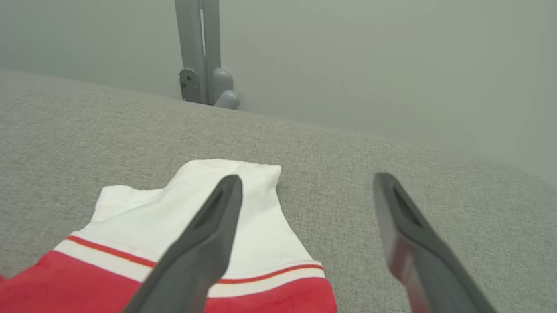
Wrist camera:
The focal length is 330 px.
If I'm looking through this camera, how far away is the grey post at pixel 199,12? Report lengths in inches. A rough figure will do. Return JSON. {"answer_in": 23}
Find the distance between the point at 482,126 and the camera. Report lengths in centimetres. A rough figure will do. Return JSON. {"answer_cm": 61}
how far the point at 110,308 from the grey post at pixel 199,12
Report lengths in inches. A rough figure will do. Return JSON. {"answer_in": 20}
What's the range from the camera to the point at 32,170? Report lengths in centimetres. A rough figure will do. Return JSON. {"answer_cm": 26}
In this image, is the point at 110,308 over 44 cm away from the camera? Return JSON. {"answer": false}
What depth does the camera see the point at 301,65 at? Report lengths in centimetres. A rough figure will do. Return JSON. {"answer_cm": 60}
